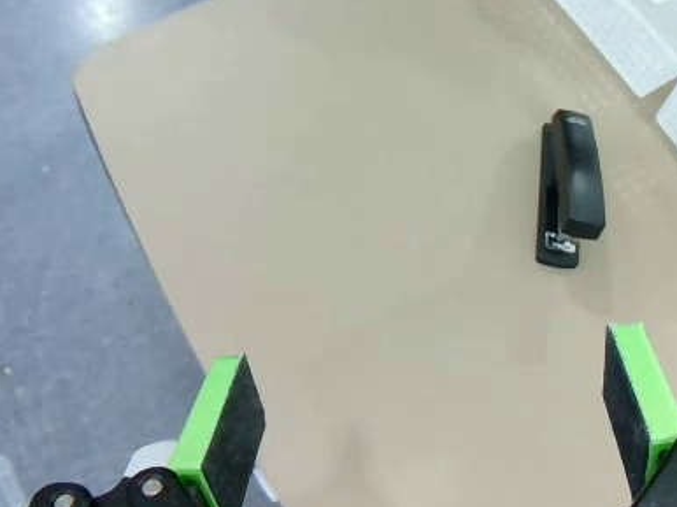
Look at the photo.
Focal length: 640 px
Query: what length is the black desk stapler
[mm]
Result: around 118 millimetres
